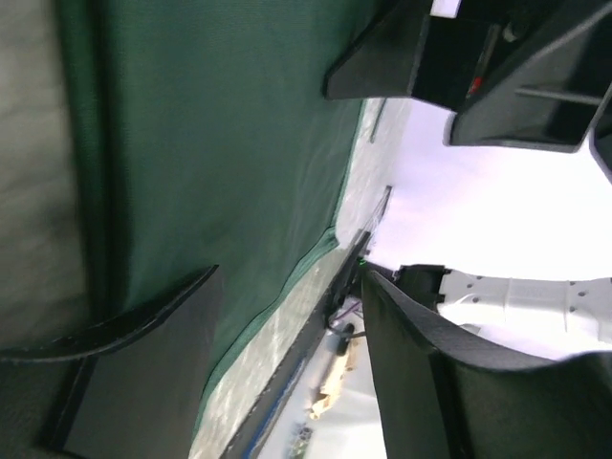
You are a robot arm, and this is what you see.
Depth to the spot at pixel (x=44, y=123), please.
71 millimeters.
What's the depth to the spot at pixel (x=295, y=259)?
271 millimeters.
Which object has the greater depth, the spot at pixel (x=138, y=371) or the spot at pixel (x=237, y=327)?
The spot at pixel (x=237, y=327).
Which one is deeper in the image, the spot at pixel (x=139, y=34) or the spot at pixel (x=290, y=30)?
The spot at pixel (x=290, y=30).
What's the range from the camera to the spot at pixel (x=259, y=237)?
190 millimeters.
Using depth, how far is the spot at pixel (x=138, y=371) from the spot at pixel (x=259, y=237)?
116 millimeters.
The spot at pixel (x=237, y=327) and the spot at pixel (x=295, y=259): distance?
80 millimeters.
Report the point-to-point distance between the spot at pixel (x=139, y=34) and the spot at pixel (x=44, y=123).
27 millimeters.
